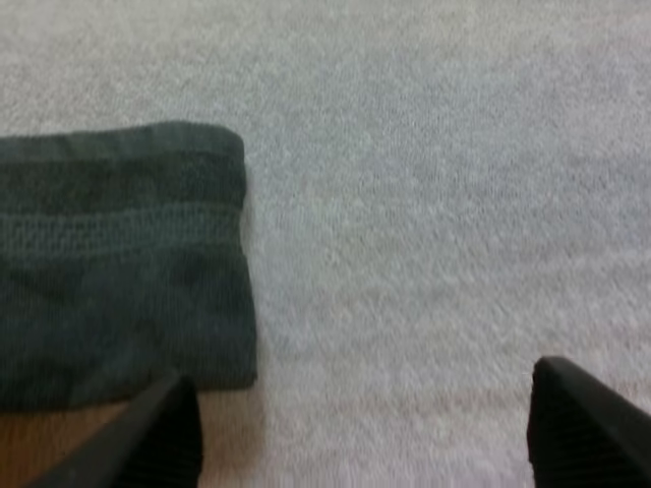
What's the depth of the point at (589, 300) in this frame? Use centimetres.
36.3 centimetres

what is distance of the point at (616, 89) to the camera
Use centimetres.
41.5 centimetres

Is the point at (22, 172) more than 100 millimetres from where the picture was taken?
yes

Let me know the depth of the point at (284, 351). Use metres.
0.331 metres

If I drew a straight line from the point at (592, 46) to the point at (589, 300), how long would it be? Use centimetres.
18.1 centimetres

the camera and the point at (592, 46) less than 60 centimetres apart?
yes

